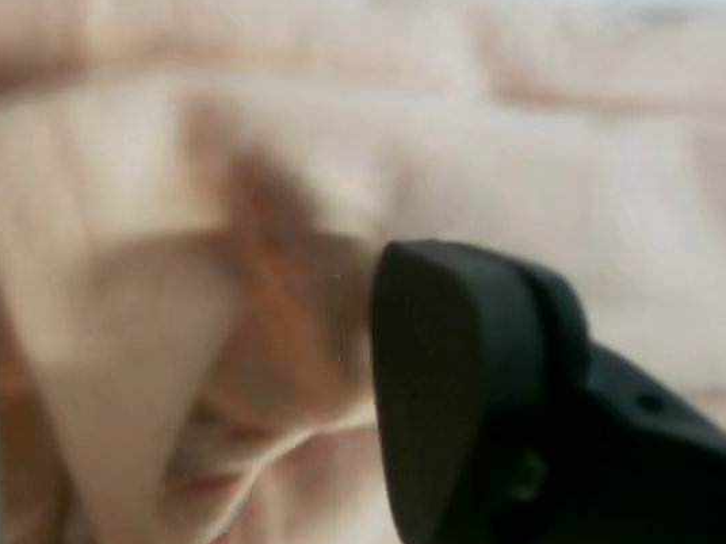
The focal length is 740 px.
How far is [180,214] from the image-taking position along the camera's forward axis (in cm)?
10.9

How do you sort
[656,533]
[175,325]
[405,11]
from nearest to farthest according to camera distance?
[656,533], [175,325], [405,11]

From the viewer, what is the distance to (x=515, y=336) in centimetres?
8.2

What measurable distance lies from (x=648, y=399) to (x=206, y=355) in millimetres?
59

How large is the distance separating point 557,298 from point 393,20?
101mm

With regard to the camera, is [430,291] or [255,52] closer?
[430,291]

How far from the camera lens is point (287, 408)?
0.11m

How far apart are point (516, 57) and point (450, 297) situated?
115 mm

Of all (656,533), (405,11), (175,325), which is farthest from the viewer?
(405,11)

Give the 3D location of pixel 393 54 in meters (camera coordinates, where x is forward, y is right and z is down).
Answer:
(0.168, 0.005, -0.046)

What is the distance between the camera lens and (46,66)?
12.6 centimetres

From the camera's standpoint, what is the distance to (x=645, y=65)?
0.691 ft

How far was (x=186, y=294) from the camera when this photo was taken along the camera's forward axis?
11.0cm

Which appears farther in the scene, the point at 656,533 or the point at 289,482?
the point at 289,482

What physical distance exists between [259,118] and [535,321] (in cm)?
5.1

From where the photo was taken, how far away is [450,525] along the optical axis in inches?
3.37

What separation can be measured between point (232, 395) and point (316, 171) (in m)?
0.04

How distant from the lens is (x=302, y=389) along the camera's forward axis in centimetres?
11.3

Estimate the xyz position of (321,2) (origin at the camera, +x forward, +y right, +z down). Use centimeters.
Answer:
(15.9, -1.0, -5.5)

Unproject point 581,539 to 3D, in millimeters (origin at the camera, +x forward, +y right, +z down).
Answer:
(82, 22, 28)

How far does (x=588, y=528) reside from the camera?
0.08 meters
